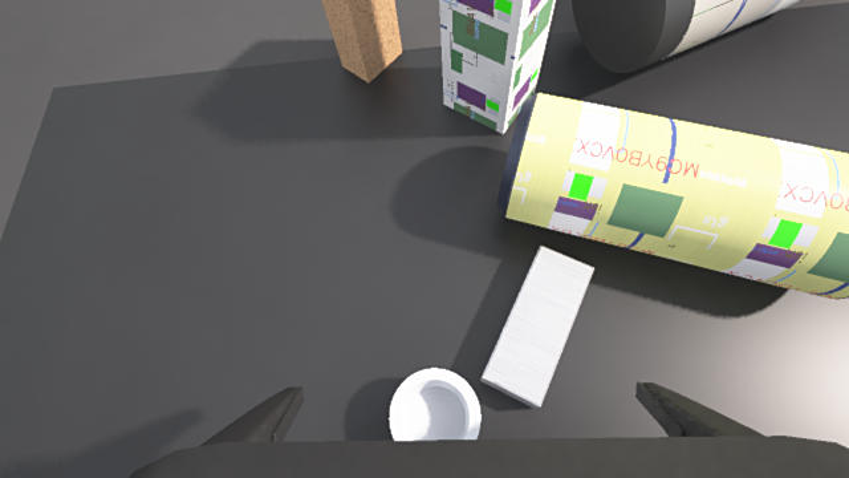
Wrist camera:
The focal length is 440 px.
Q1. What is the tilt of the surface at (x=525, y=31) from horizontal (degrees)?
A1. 90

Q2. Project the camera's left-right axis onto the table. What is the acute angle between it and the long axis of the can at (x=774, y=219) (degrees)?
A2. 18

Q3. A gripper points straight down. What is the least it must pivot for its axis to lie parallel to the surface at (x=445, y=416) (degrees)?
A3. 90

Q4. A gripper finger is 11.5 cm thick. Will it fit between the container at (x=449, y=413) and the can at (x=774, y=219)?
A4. No.

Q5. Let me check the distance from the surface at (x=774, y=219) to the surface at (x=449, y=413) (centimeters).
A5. 13.3

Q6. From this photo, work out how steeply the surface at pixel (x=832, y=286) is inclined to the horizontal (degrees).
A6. 85

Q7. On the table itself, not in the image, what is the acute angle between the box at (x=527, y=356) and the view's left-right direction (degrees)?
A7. 63

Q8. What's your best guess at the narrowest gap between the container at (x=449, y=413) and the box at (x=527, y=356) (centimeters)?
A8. 0.6

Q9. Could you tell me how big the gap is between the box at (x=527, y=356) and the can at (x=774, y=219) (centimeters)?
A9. 0.8

